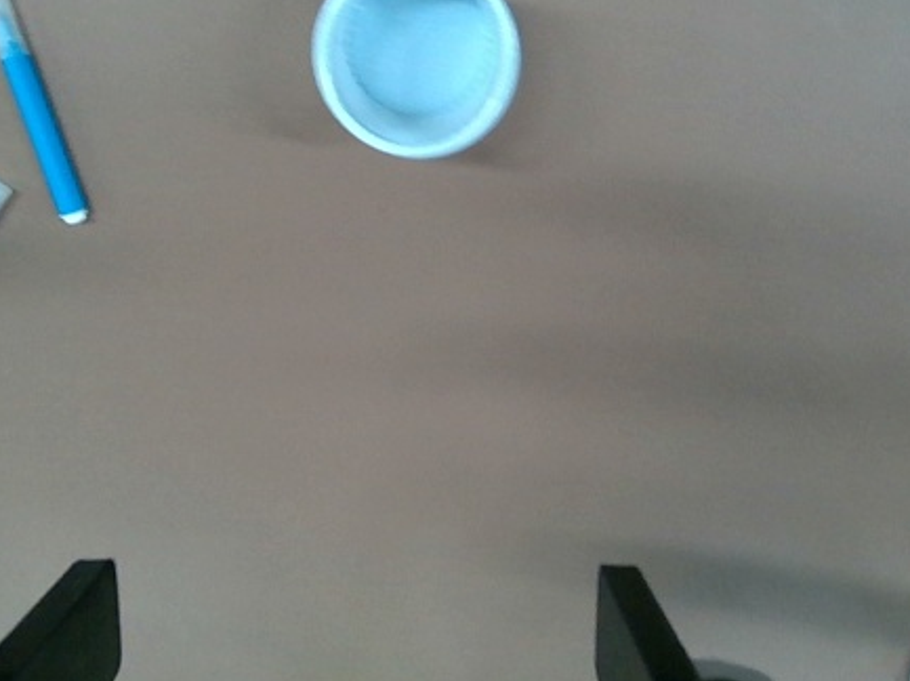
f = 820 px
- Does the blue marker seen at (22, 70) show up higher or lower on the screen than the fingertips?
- higher
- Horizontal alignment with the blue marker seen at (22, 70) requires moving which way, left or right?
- left
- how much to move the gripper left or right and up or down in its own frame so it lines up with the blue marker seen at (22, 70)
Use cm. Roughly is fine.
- left 21cm and up 15cm
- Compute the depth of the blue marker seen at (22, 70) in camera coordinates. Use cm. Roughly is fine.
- ~45cm
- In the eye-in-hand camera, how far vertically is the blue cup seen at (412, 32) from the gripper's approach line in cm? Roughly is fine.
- up 17cm
